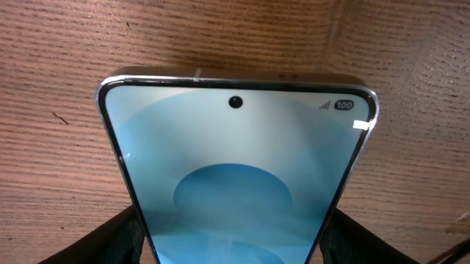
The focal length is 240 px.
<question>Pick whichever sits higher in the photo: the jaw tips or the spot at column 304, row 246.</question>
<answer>the jaw tips</answer>
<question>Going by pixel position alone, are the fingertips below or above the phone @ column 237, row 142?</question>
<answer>below</answer>
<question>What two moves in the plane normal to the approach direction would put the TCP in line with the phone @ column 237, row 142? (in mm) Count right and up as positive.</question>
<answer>(2, 40)</answer>
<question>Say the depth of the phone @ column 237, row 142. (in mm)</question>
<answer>67</answer>
